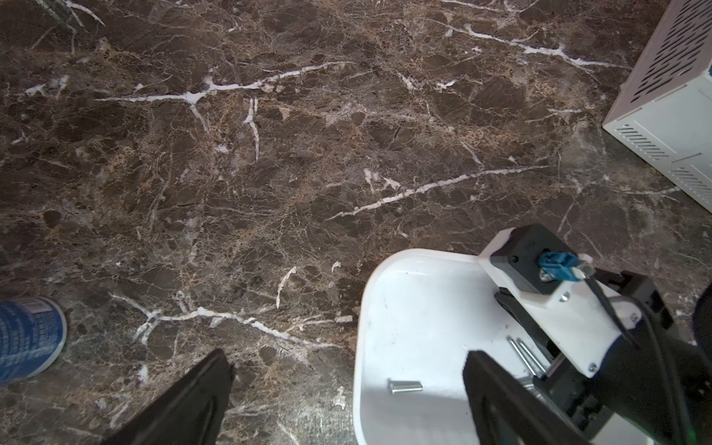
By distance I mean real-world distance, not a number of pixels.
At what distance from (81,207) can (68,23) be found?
0.206 meters

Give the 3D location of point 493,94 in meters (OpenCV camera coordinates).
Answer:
(0.184, -0.152, 0.316)

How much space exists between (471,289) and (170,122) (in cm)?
37.0

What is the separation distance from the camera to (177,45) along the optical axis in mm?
290

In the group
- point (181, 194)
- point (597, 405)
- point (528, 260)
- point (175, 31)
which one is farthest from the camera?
point (175, 31)

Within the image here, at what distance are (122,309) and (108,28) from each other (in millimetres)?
298

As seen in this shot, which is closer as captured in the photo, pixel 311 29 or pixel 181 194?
pixel 181 194

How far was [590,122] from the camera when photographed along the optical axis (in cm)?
32.2

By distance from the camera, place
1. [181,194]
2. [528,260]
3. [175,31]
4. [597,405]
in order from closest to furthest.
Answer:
[528,260]
[597,405]
[181,194]
[175,31]

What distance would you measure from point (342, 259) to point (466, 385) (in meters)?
0.178

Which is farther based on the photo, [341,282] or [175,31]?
[175,31]

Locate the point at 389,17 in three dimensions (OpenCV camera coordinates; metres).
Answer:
(0.054, -0.247, 0.323)

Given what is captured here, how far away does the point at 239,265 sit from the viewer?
10.03 inches

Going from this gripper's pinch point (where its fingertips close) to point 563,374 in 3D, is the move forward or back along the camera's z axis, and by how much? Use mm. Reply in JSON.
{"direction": "forward", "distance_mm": 68}

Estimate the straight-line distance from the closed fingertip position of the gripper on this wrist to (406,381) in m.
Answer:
0.191

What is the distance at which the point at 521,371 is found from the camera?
0.853ft

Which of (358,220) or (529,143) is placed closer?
(358,220)

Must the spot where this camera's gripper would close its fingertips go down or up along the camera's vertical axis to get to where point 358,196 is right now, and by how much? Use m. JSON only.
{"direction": "up", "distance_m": 0.077}

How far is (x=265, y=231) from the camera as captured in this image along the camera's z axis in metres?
0.263

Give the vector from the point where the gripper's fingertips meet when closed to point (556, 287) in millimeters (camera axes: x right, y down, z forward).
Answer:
(120, -15, 48)

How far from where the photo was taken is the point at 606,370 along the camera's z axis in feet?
0.506

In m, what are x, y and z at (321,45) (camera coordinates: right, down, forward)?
(-0.033, -0.203, 0.307)

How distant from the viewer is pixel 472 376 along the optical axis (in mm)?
91

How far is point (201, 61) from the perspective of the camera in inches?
11.39

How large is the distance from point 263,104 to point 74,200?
0.211 meters

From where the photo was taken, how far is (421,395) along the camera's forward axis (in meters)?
0.247

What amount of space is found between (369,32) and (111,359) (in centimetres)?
43.2
